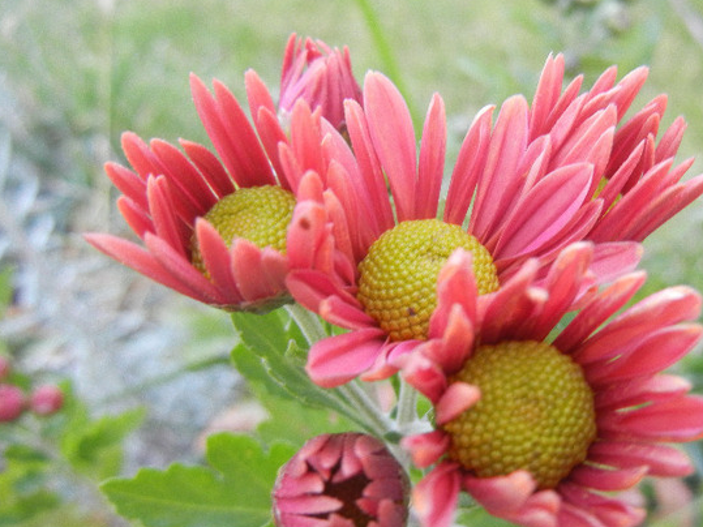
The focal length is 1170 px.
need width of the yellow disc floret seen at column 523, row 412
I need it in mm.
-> 15 millimetres
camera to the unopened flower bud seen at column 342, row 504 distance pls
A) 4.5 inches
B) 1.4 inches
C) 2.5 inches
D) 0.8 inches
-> A
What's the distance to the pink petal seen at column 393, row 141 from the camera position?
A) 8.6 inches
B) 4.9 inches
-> B
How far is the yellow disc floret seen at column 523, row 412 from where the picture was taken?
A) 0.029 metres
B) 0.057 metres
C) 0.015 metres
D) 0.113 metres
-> D
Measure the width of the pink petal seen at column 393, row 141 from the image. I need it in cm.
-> 0.4 centimetres
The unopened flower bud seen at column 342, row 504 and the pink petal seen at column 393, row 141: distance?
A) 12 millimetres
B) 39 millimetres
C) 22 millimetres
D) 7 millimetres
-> B
